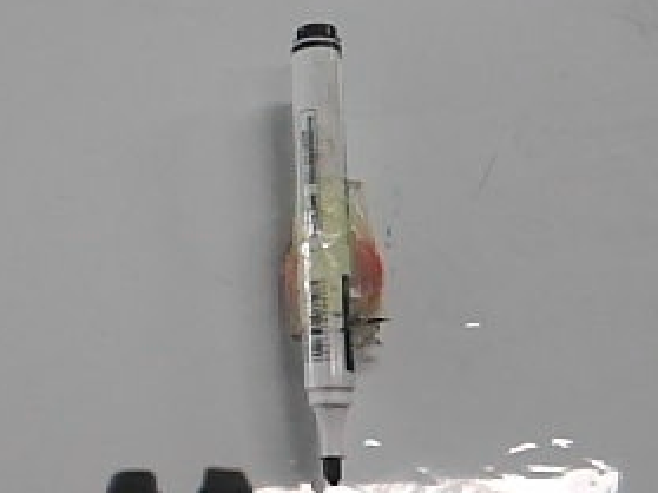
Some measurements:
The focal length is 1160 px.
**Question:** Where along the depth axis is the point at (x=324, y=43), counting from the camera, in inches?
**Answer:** 13.9 in.

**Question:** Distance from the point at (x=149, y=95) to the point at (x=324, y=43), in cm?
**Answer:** 6.0 cm.

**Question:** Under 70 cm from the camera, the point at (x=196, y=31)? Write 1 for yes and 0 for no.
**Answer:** 1

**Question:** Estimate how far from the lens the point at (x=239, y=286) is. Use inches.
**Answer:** 14.0 in.

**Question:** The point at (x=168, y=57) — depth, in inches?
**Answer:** 14.8 in.

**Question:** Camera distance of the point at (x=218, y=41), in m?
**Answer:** 0.379 m.

